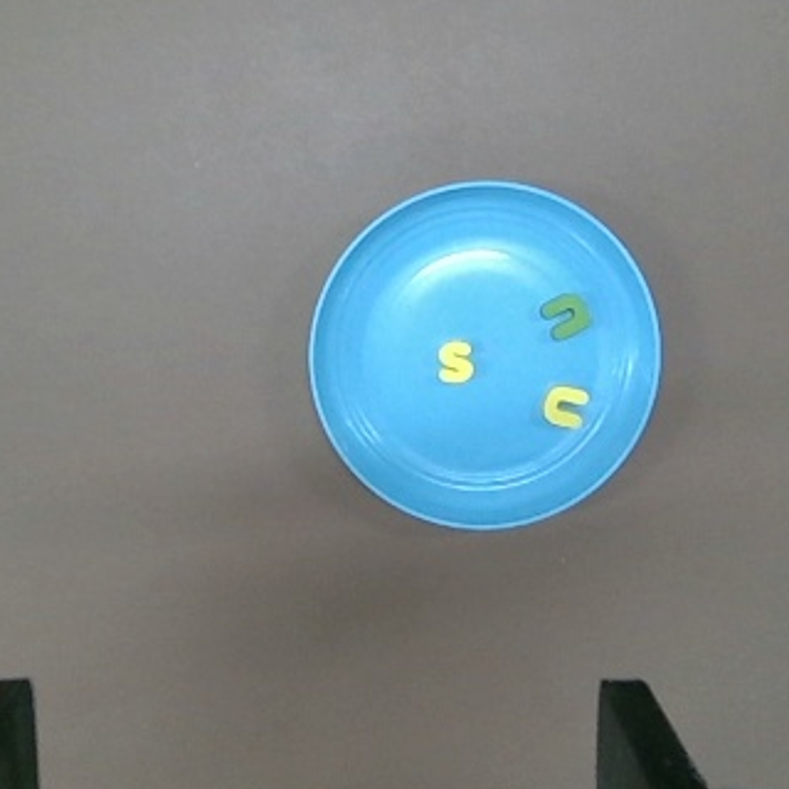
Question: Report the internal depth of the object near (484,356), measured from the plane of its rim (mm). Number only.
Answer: 17

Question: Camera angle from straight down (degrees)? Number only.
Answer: 9

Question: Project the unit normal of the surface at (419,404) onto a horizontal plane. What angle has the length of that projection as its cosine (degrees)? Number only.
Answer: 89

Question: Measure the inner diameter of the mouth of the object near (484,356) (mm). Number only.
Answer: 185

